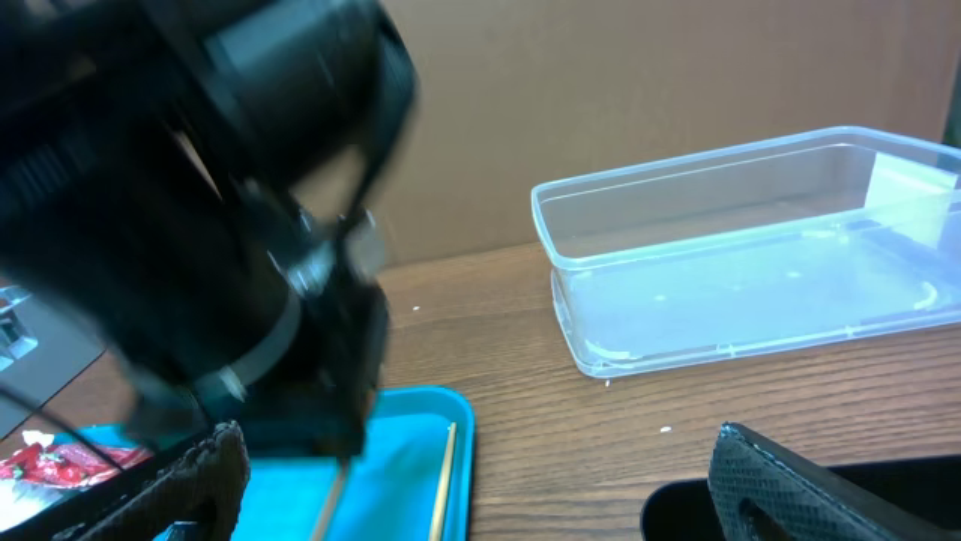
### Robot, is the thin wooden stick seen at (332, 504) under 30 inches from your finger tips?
yes

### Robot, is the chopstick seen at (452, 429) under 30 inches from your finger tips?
yes

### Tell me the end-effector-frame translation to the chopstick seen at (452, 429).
left: 0.7 inches; down: 7.0 inches; forward: 7.7 inches

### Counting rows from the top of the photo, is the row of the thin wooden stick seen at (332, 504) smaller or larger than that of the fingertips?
larger

